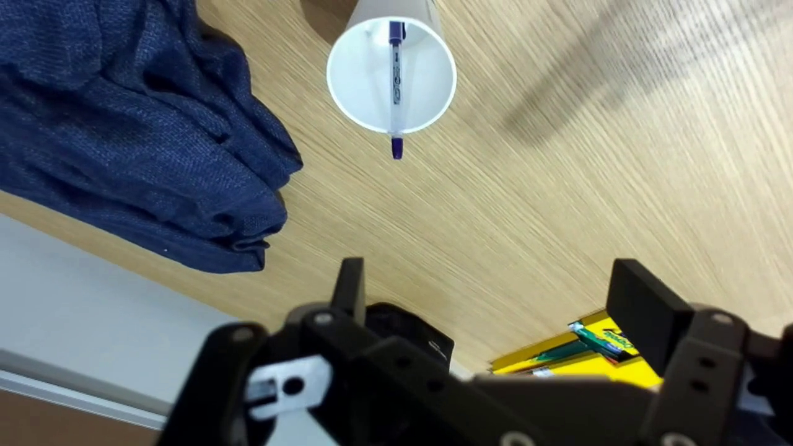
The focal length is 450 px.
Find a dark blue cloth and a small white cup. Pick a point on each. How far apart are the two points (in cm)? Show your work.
Dark blue cloth: at (147, 147), depth ~ 38.0 cm
Small white cup: at (359, 59), depth ~ 34.6 cm
Difference across the image ~ 19.1 cm
Depth difference = 38.0 - 34.6 = 3.4 cm
Total distance = sqrt(difference across the image**2 + depth difference**2) = sqrt(19.1**2 + 3.4**2) = 19.4 cm
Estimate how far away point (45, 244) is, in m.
0.62
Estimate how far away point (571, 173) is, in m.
0.51
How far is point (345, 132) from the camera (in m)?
0.48
